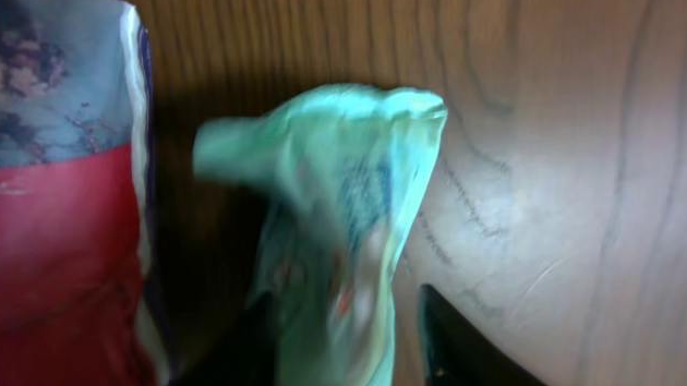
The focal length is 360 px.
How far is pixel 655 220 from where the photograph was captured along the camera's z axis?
15.6 centimetres

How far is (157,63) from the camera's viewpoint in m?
0.111

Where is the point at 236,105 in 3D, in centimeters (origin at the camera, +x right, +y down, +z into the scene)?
(-3.6, -2.9, 11.7)

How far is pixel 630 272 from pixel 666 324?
0.118 feet

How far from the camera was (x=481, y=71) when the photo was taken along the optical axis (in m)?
0.130

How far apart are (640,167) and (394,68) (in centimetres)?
11.5

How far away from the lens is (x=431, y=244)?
139 millimetres

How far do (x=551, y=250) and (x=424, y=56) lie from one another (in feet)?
0.317

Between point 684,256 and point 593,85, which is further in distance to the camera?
point 684,256

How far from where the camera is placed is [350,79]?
0.122 m

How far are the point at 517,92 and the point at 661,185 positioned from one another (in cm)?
8.2

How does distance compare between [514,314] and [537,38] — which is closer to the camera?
[537,38]

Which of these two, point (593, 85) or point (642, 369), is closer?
point (593, 85)

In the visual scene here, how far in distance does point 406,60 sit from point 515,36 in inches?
1.69

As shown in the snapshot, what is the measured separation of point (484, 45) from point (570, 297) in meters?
0.114

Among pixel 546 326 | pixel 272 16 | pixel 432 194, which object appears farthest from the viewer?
pixel 546 326

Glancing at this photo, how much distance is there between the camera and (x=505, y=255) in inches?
5.75

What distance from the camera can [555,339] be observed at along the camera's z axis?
0.158 metres

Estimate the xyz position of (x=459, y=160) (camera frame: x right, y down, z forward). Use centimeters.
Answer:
(4.4, -1.2, 13.5)

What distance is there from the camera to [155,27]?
109 mm

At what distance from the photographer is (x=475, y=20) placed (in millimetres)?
126

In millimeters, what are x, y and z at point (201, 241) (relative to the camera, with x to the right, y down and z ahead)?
(-47, 16, 117)

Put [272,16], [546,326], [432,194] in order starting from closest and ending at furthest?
[272,16], [432,194], [546,326]
